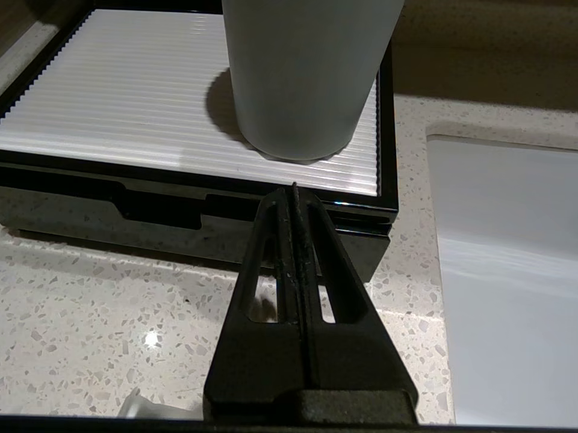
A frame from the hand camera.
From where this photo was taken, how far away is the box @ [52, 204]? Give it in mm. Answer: 186 millimetres
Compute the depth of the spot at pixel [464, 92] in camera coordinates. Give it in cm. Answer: 33.3 centimetres
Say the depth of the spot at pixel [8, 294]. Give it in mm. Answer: 203 millimetres
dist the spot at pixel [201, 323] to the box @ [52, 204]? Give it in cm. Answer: 9.7 centimetres
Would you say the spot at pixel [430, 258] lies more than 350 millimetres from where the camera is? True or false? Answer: False
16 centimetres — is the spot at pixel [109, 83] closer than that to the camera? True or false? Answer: False
